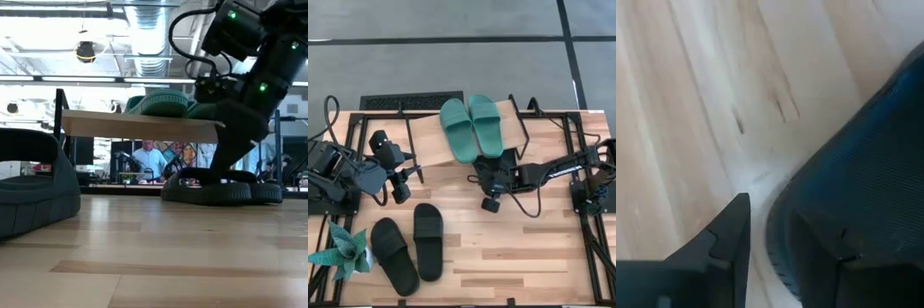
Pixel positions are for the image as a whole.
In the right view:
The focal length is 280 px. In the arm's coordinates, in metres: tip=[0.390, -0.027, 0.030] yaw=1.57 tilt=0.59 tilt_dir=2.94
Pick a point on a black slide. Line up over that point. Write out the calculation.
Black slide: pixel (911, 145)
Spot straight below the gripper: (750, 206)
Offset right in the image ≈ 0.071 m
Offset up in the image ≈ 0.028 m
Image right, in the arm's axes = (cos(yaw), sin(yaw)) = (cos(1.57), sin(1.57)) = (0.001, 1.000)
Image up, in the arm's axes = (-sin(yaw), cos(yaw)) = (-1.000, 0.001)
Move = offset right × image right + offset up × image up = 0.071 × (0.001, 1.000) + 0.028 × (-1.000, 0.001) = (-0.028, 0.071) m
New position = tip + move = (0.390, -0.027) + (-0.028, 0.071) = (0.362, 0.044) m
Length of the move = √((-0.028)² + 0.071²) = 0.076 m
Already lined up (within 0.02 m)? 0.076 ≥ 0.02, so no
